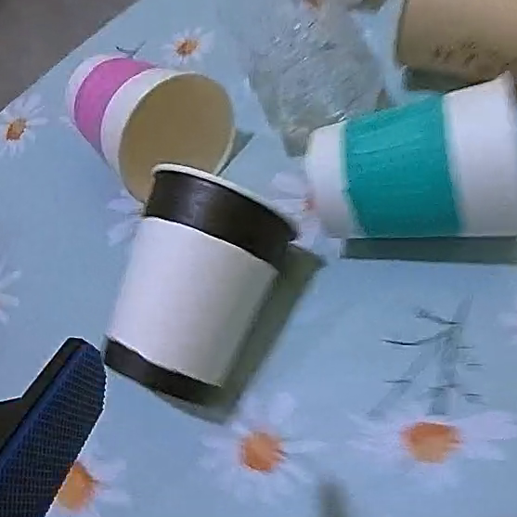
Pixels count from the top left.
Would the black-banded white cup seen at (207, 257) turn out too wide for fingers spreading to 8cm? Reply YES or NO. -> NO
Determine if the black-banded white cup seen at (207, 257) sits right or left of the brown cup seen at (475, 26) in the picture. -> left
From the teal-sleeved cup seen at (439, 164), in which camera directions and by how much does the black-banded white cup seen at (207, 257) lie? Left/right, up/down, forward/back please. Answer in cm. -> left: 9.3cm; down: 3.7cm; back: 0.4cm
Should the brown cup seen at (475, 26) go down or up in the frame in order to reach the teal-sleeved cup seen at (439, 164)? -> down
